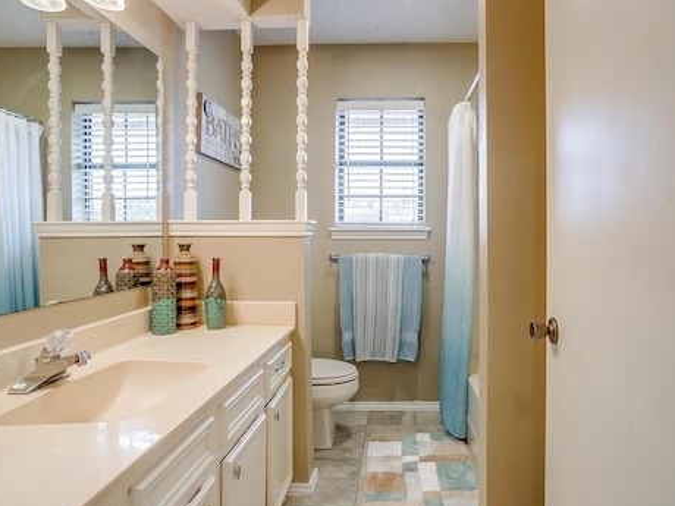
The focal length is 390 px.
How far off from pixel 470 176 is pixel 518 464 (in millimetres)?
1565

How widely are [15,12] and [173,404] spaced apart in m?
1.12

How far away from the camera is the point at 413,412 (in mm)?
2681

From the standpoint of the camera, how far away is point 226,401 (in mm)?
1126

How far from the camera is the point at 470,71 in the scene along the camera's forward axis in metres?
2.56

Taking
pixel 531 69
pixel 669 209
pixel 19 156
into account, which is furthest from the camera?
pixel 19 156

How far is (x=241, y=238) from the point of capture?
6.11 feet

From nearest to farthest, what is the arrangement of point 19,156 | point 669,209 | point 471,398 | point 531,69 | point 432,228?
point 669,209
point 531,69
point 19,156
point 471,398
point 432,228

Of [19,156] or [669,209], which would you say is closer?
[669,209]

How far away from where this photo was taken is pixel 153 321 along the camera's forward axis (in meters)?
1.65

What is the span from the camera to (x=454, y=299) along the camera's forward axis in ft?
7.50

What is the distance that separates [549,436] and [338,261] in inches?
77.2

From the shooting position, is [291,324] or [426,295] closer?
[291,324]

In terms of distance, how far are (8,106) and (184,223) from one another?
31.3 inches

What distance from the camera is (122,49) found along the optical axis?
1568 mm

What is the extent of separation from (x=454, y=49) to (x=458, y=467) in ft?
8.46

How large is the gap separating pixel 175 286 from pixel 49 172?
0.61 meters

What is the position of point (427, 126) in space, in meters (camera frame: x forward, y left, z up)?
(2.64, -0.64, 0.87)

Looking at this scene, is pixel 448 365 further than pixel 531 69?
Yes

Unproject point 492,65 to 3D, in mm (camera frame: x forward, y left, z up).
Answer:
(996, -419, 505)

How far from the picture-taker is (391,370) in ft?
8.97

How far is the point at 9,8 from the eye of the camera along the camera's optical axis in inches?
45.6

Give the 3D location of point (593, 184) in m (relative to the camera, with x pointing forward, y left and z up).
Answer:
(0.64, -0.46, 0.12)
